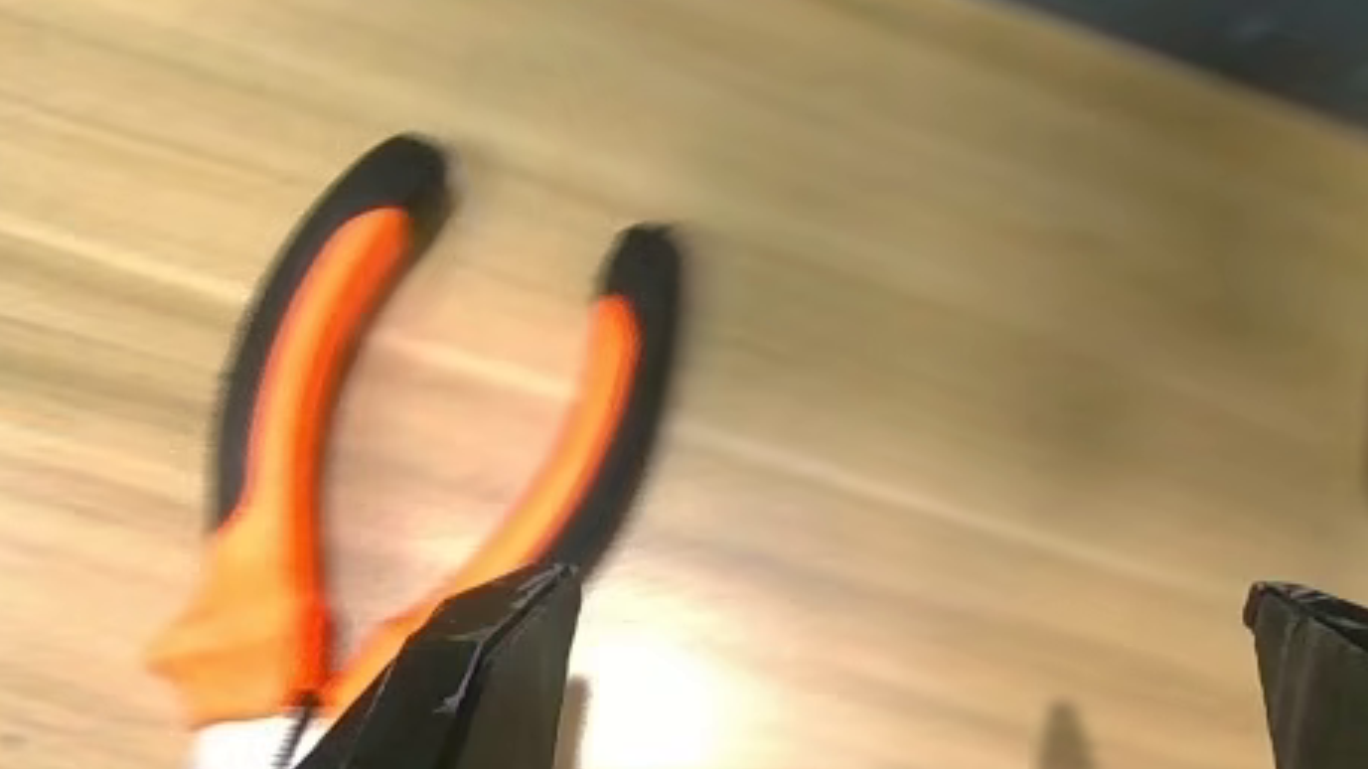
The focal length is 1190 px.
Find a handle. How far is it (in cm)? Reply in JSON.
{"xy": [245, 654], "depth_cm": 15.9}
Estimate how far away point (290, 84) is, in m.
0.194
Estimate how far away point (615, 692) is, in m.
0.176
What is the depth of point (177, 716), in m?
0.165
